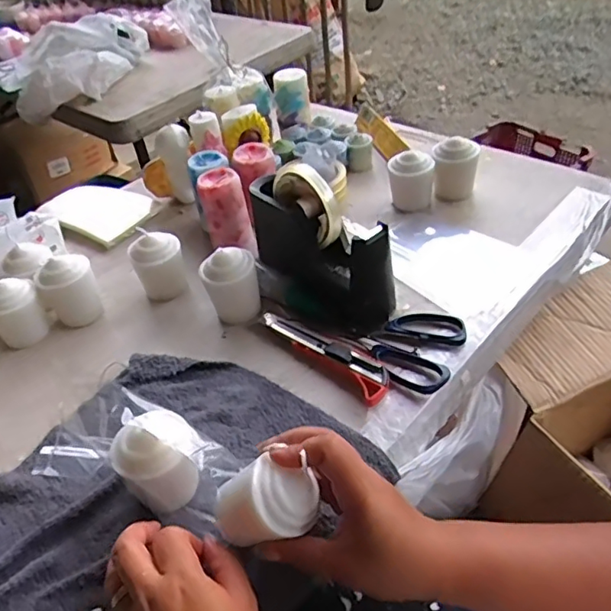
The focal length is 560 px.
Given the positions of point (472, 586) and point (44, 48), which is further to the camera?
point (44, 48)

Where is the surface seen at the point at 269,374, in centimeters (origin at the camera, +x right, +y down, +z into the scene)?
(-3.4, 6.6, 52.8)

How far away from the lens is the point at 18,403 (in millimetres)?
534

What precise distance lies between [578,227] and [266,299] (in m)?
0.374

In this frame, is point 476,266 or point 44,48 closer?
point 476,266

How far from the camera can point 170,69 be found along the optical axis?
4.021ft

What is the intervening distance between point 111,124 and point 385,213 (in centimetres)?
64.4

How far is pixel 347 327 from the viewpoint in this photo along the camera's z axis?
558 mm

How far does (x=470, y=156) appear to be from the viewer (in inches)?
26.82

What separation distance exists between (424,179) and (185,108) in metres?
0.626

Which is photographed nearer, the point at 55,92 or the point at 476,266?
the point at 476,266

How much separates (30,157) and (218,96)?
4.412 ft

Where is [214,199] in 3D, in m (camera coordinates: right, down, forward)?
(-0.104, -0.121, 0.638)

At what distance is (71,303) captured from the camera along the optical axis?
0.597 meters

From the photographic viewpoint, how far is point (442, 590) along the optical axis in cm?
34.7

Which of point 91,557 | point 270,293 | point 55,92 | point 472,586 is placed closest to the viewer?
point 472,586

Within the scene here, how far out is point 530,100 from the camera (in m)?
2.587

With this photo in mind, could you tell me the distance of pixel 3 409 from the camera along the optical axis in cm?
53.2

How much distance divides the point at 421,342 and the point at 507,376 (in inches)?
6.05

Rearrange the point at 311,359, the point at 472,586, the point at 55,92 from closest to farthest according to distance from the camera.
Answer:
the point at 472,586 < the point at 311,359 < the point at 55,92

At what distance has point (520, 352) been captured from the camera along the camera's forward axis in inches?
25.15

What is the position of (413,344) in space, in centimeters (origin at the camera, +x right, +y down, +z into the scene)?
(10.2, 3.6, 52.6)

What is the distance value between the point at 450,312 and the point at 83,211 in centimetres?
53.0
